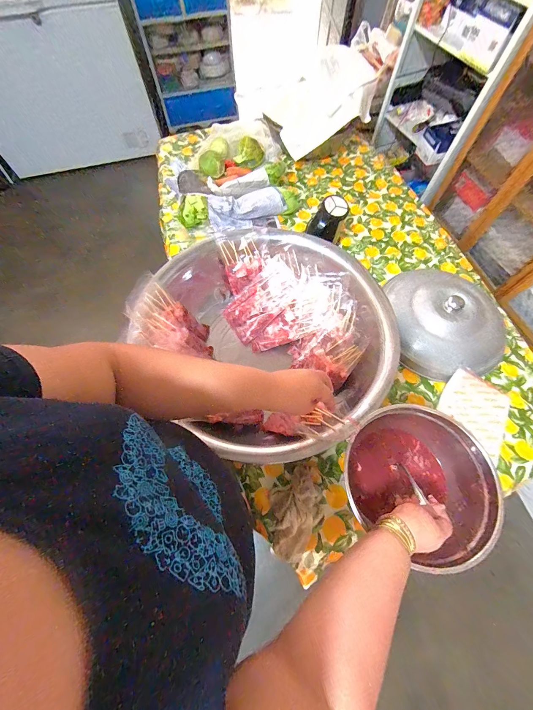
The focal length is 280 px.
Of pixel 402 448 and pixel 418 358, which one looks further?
pixel 418 358

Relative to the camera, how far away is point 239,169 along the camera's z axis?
40.52 inches

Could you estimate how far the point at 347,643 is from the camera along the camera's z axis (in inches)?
11.77

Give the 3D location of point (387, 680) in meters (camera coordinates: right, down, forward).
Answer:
(0.456, 1.233, 1.050)

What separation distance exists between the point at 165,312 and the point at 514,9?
138.5 cm

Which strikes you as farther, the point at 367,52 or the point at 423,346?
the point at 367,52

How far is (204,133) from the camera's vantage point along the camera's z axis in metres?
1.10

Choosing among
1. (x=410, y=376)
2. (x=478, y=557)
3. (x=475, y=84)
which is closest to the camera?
(x=478, y=557)

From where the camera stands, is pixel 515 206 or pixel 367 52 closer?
pixel 515 206

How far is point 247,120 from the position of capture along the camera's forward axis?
3.714ft

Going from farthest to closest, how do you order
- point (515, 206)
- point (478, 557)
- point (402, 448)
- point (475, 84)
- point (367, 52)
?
point (367, 52) > point (475, 84) > point (515, 206) > point (402, 448) > point (478, 557)

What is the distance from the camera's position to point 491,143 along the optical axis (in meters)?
1.05

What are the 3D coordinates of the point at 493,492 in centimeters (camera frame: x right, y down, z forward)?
(40.1, 24.4, 49.2)

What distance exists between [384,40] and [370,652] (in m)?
2.14

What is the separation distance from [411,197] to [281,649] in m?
1.23

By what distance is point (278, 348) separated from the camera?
76.1cm

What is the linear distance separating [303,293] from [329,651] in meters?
0.66

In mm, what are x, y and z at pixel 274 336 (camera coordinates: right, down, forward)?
(21, -50, 750)

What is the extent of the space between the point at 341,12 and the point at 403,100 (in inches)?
43.68

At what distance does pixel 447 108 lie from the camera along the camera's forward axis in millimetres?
1236

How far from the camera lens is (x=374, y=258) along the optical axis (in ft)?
2.97

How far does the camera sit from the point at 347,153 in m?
1.09

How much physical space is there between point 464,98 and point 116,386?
1.75m
